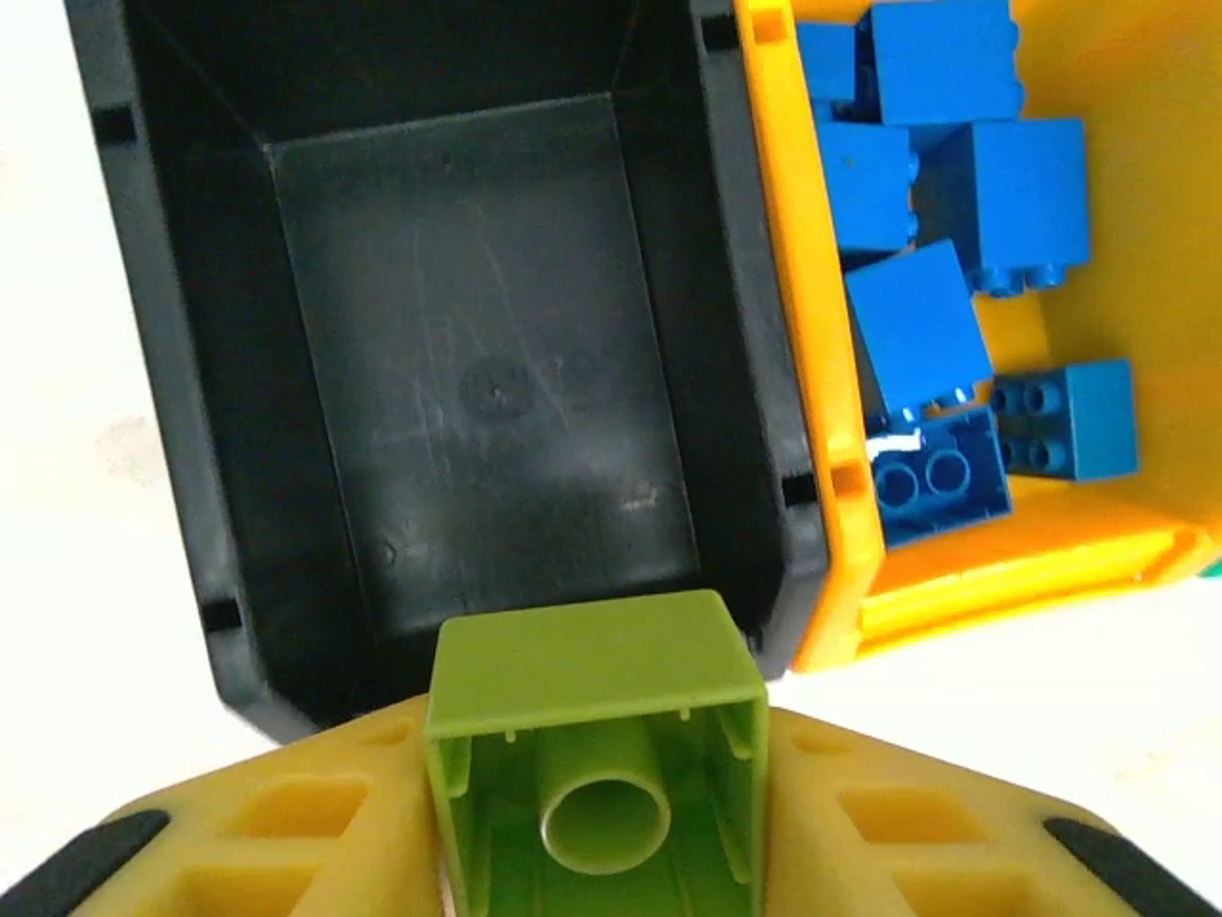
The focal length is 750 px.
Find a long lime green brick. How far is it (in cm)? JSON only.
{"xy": [596, 734], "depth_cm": 7.8}
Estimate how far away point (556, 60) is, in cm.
19.2
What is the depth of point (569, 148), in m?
0.214
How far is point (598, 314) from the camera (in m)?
0.218
